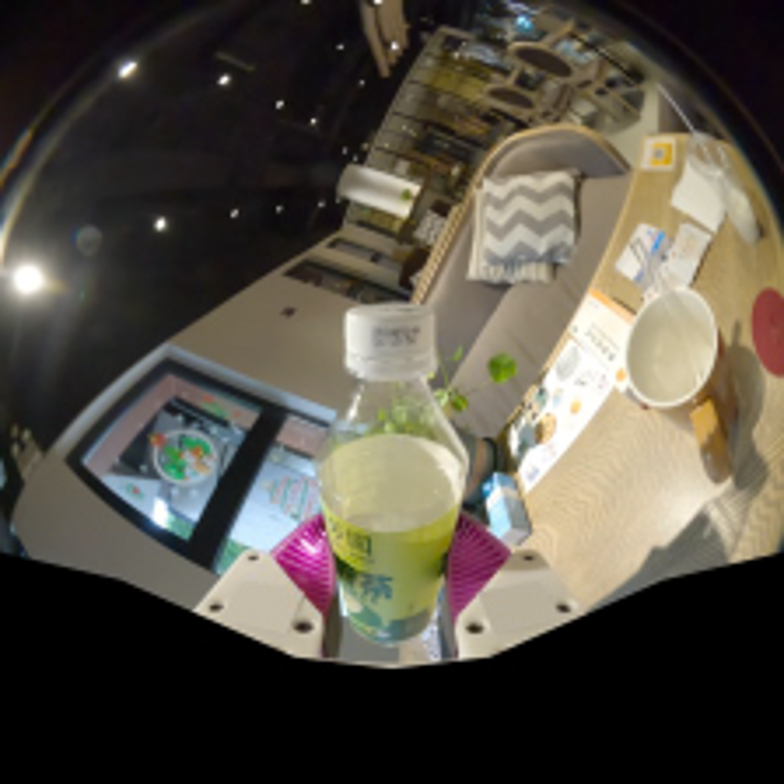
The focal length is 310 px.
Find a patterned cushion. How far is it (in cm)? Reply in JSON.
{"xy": [523, 225], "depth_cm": 90.0}
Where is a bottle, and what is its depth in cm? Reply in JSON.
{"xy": [390, 470], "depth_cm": 8.7}
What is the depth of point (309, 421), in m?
1.97
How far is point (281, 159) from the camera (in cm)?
271.6
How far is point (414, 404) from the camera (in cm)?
9.0
